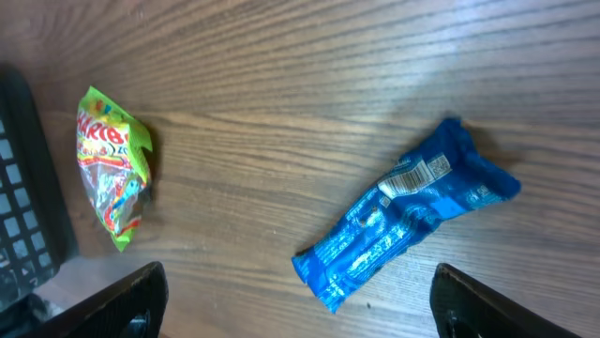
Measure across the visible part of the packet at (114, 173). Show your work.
Physical size ≈ 16.6 cm
Edge pixels: (114, 103), (114, 243)
Apparent size = 243 − 103 = 140 px
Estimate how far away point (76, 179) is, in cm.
46.3
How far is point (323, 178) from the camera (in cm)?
26.1
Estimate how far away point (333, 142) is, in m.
0.247
